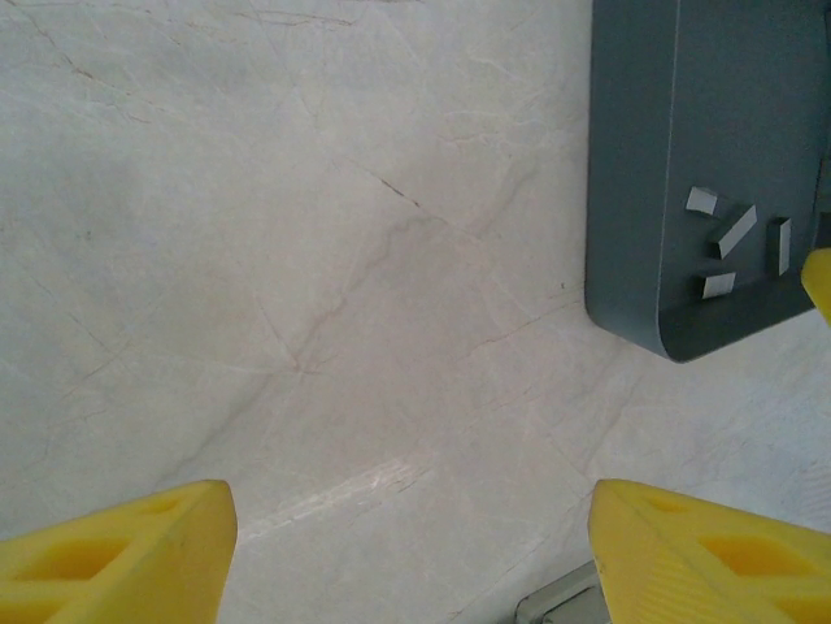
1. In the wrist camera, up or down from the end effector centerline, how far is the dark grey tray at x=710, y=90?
up 6.2 cm
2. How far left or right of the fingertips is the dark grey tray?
right 15.5 cm
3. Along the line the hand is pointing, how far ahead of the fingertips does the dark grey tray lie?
21.4 cm
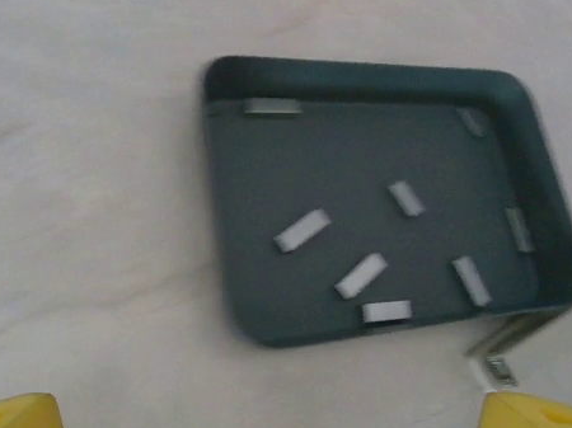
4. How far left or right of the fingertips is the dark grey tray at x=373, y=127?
right 8.2 cm
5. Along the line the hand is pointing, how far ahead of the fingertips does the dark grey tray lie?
31.1 cm
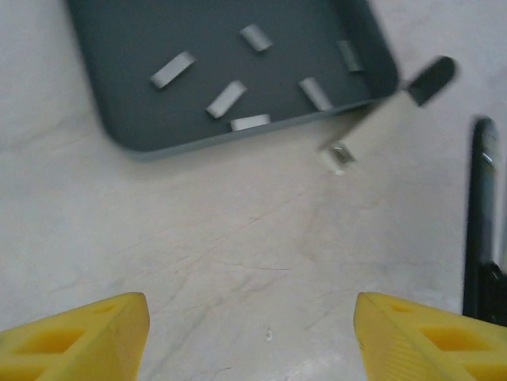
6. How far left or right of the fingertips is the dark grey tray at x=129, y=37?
left 10.1 cm
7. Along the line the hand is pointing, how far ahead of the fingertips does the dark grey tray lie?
22.1 cm
